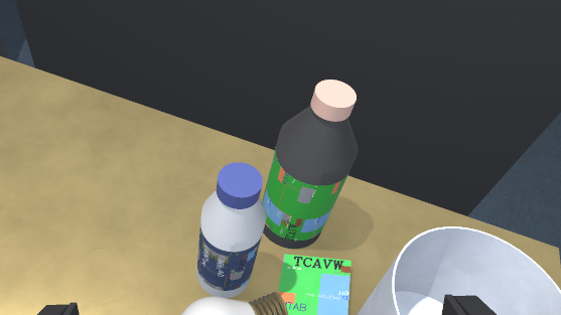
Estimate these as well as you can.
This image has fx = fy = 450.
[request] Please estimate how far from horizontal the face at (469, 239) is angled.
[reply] 89 degrees
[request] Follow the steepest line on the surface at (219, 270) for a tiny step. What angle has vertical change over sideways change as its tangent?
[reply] 90 degrees
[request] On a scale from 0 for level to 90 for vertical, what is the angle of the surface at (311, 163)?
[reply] 60 degrees
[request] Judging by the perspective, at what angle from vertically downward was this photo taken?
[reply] 44 degrees
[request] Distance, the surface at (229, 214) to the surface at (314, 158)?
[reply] 3.2 inches
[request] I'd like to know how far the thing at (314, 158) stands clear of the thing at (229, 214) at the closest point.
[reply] 1.3 inches
